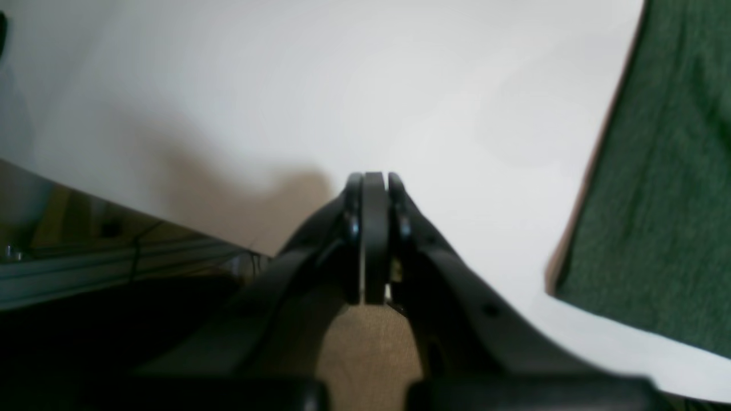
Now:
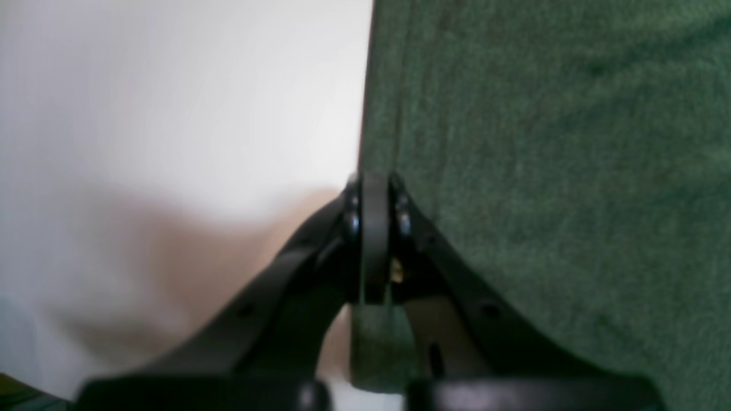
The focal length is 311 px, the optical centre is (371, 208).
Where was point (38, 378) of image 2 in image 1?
[191, 214]
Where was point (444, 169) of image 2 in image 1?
[724, 101]
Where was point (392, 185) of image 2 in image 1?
on the gripper
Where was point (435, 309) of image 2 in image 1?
on the gripper
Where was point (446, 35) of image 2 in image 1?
out of view
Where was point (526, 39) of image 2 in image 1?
out of view
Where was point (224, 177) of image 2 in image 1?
[442, 58]
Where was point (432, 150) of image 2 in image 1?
[716, 77]
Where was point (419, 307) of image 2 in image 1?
on the gripper
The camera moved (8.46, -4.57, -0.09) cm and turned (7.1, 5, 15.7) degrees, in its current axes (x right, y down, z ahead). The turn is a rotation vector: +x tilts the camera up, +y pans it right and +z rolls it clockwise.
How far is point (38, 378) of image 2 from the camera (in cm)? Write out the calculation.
In image 1: (191, 214)
Lens distortion: too large to triangulate
Depth by eye ≈ 19.4 cm
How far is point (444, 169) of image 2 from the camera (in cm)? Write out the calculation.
In image 1: (724, 101)
Lens distortion: too large to triangulate
Depth by eye ≈ 14.3 cm
